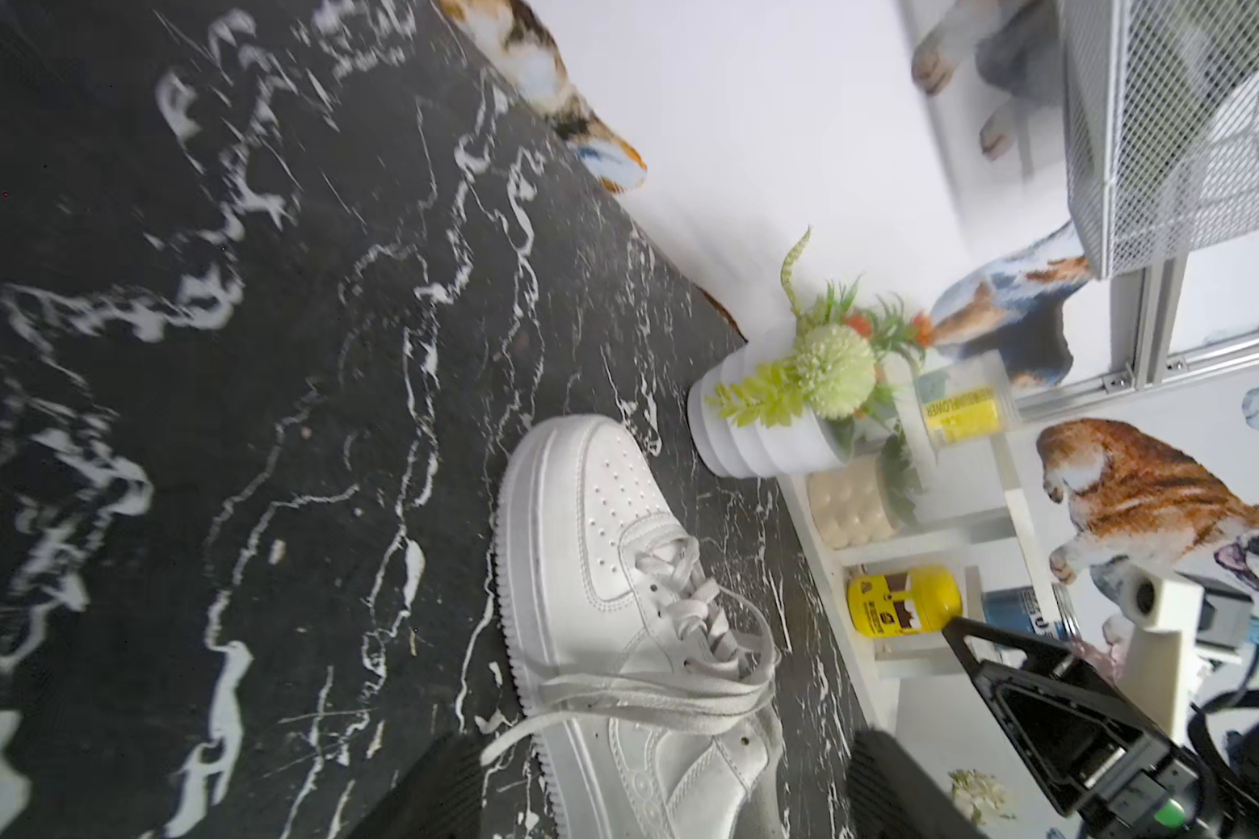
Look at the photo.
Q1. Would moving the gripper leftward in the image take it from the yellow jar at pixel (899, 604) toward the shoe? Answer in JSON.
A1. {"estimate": "yes"}

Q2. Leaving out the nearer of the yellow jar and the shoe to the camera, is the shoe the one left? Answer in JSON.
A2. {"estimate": "no"}

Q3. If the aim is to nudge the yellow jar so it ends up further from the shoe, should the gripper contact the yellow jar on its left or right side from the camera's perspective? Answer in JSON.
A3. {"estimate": "left"}

